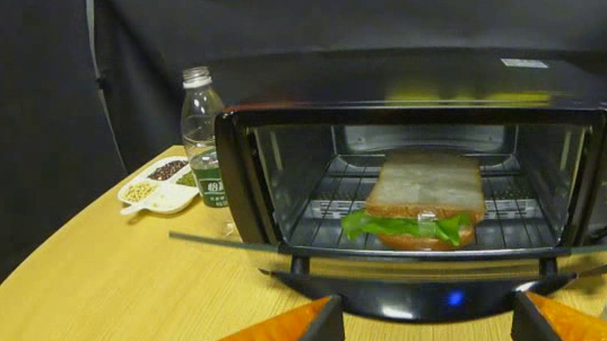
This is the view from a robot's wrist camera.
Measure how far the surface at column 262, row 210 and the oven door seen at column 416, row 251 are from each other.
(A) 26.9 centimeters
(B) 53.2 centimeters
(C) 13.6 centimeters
C
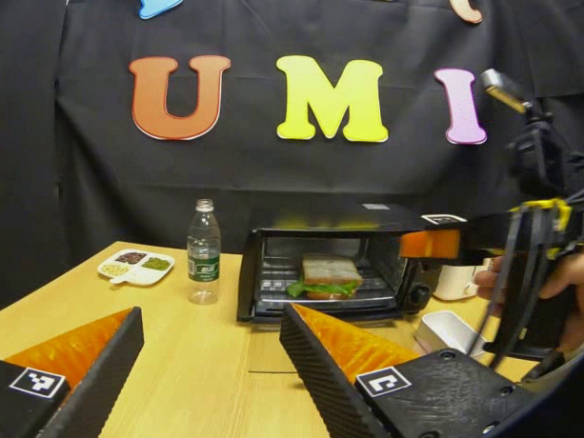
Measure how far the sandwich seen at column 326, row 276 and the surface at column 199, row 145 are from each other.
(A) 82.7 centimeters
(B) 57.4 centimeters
B
